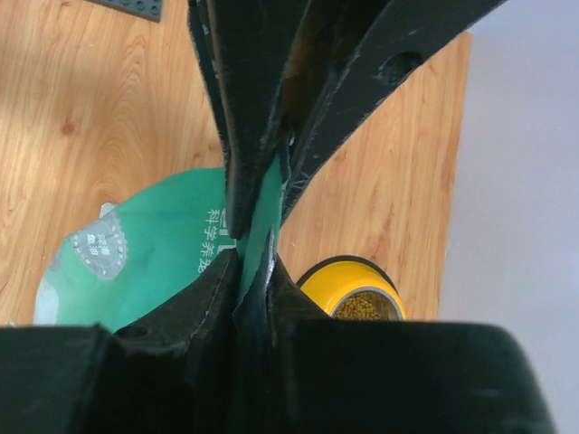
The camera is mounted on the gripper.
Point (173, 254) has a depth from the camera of 171 mm.
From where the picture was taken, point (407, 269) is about 629 mm away.
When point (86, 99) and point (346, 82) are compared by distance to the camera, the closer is point (346, 82).
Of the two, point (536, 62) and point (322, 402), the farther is point (536, 62).
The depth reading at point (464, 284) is 633 mm.
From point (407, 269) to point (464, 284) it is 93 mm.
